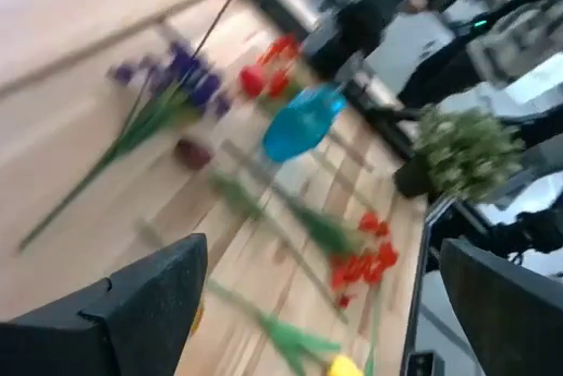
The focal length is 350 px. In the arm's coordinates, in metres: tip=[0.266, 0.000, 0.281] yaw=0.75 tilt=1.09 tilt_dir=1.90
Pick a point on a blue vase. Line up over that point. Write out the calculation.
Blue vase: pixel (305, 120)
Going straight down, the gripper lands at: (102, 367)
Gap right in the picture ≈ 0.144 m
Gap up in the picture ≈ 0.301 m
Picture right, in the arm's axes = (cos(yaw), sin(yaw)) = (cos(0.75), sin(0.75)) = (0.732, 0.682)
Picture up, in the arm's axes = (-sin(yaw), cos(yaw)) = (-0.682, 0.732)
Move = gap right · picture right + gap up · picture up = 0.144 · (0.732, 0.682) + 0.301 · (-0.682, 0.732) = (-0.100, 0.319) m
Target = tip + move = (0.266, 0.000) + (-0.100, 0.319) = (0.166, 0.319) m
Distance to move = √((-0.100)² + 0.319²) = 0.334 m
Lined up to begin with (within 0.02 m)? 0.334 ≥ 0.02, so no
